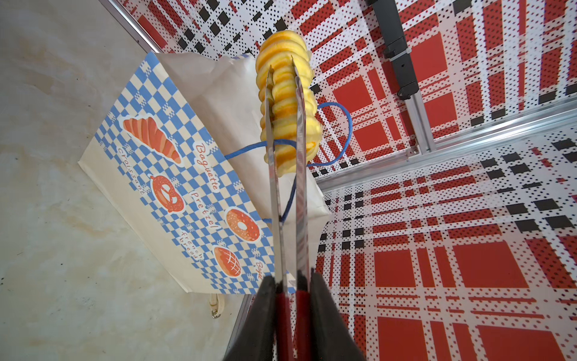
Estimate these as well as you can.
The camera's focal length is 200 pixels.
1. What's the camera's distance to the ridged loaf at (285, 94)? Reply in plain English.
Measured from the camera, the ridged loaf at (285, 94) is 14.7cm away.
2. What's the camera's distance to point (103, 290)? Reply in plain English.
Measured from the camera, point (103, 290) is 30.3cm away.
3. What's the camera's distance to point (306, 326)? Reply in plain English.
Measured from the camera, point (306, 326) is 6.7cm away.
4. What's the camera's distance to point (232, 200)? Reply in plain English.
Measured from the camera, point (232, 200) is 22.1cm away.
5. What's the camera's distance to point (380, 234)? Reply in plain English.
Measured from the camera, point (380, 234) is 45.7cm away.
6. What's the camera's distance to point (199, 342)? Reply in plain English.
Measured from the camera, point (199, 342) is 38.6cm away.
